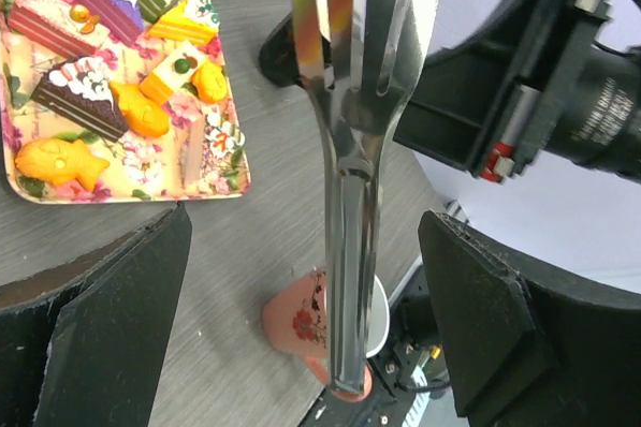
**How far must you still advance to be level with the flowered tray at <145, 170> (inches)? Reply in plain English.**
Projected onto the approach axis, the distance from the fingertips to the flowered tray at <145, 170> comes to 6.3 in.

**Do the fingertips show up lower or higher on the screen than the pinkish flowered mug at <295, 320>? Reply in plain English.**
The fingertips are higher in the picture.

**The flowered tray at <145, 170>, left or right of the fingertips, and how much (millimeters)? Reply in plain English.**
The lateral shift required before the jaws line up with the flowered tray at <145, 170> is 148 mm left.

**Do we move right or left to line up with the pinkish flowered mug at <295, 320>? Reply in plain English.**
The pinkish flowered mug at <295, 320> lies to the gripper's left.

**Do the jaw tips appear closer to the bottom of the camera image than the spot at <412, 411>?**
No.

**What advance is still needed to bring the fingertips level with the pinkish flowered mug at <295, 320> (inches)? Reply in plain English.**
Looking down the gripper's axis, the fingertips are behind the pinkish flowered mug at <295, 320> by 1.9 in.

